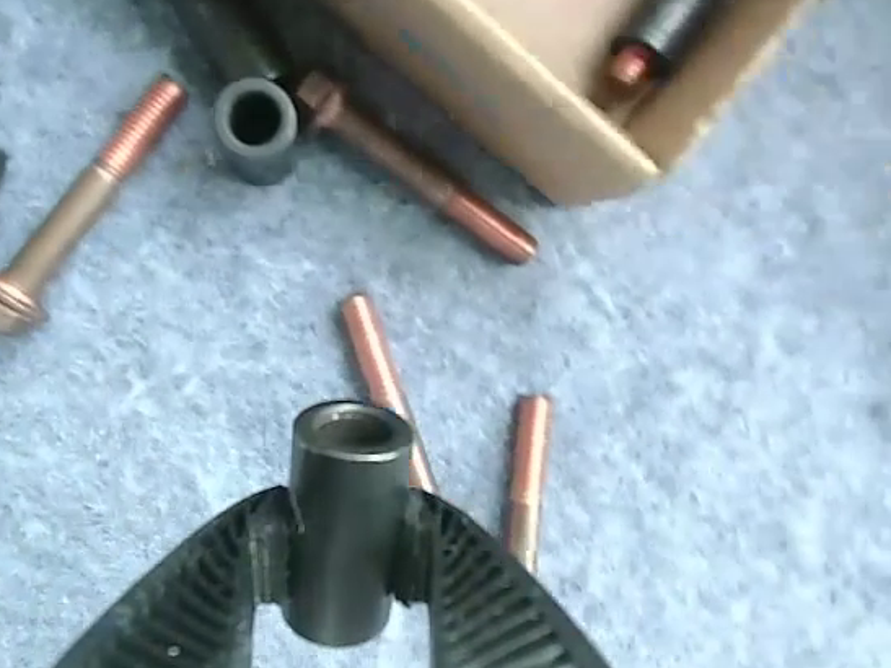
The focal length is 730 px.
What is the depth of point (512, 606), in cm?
9.5
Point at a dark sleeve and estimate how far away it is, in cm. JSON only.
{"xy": [344, 466], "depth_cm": 10.2}
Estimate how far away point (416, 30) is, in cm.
15.8
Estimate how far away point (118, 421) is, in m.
0.192
